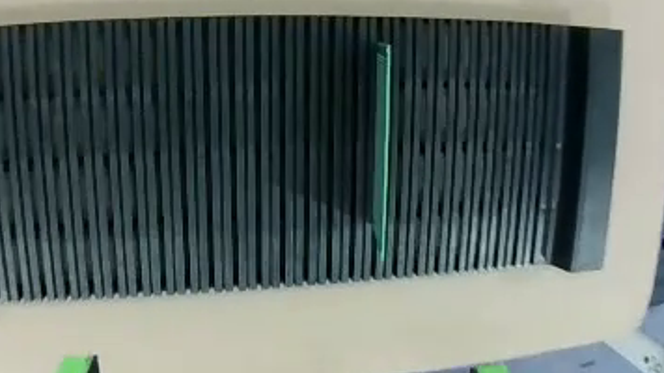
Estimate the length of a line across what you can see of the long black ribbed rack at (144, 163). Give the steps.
Physical size: about 17.7 cm
Edge pixels: (272, 16), (291, 286)
Size in the image = sqrt((291 - 272)^2 + (286 - 16)^2) = 271 px
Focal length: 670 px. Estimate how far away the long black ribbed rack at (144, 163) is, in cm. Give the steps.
Depth = focal length * physical size / size in the image = 670 * 17.7 / 271 = 43.8 cm
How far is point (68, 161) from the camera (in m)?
0.403
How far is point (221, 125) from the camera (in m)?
0.412
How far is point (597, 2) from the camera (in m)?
0.459
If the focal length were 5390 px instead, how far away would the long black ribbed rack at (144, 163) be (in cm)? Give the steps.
Depth = focal length * physical size / size in the image = 5390 * 17.7 / 271 = 352.0 cm
